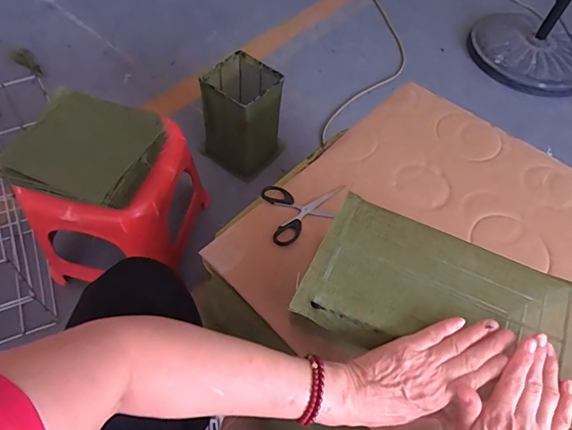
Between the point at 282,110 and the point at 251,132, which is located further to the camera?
the point at 282,110

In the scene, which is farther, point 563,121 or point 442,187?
point 563,121

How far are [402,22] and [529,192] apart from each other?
1.10 meters

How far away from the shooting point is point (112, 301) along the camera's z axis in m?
0.46

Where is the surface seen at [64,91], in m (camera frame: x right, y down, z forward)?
(-0.394, -0.220, 0.741)

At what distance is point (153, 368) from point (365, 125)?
57.1cm

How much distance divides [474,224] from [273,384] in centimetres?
44.1

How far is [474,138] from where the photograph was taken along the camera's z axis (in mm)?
754

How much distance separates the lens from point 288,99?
1261 mm

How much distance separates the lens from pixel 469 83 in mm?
1373

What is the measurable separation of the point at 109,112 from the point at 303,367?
587 mm

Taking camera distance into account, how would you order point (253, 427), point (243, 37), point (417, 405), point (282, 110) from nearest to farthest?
point (417, 405), point (253, 427), point (282, 110), point (243, 37)

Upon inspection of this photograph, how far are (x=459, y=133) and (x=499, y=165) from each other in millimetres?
91

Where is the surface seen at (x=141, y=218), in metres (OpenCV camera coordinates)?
(-0.249, 0.006, 0.714)

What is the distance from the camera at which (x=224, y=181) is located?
112.2 cm

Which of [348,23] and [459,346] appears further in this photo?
[348,23]

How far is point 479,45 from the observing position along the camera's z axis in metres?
1.45

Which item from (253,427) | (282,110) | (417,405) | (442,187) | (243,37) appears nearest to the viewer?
(417,405)

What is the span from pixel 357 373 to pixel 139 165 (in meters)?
0.49

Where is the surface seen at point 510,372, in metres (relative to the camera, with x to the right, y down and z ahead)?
(0.208, 0.145, 0.384)

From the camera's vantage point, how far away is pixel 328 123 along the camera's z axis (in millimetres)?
1233

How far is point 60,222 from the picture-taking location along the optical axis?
710mm

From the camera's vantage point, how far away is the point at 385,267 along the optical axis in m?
0.45
